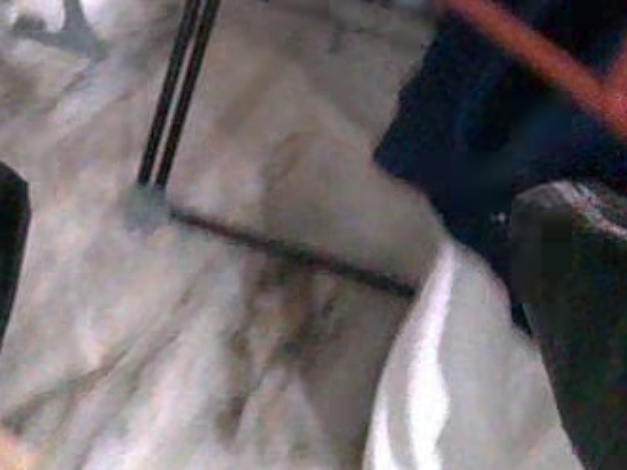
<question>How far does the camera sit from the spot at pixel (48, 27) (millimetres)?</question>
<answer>1234 millimeters</answer>
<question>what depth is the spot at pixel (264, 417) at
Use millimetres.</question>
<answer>923 millimeters</answer>
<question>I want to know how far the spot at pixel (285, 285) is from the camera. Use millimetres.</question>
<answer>1056 millimeters</answer>
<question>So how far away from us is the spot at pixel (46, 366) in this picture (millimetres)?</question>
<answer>868 millimeters</answer>
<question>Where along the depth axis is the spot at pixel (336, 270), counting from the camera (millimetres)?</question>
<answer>1050 millimeters</answer>
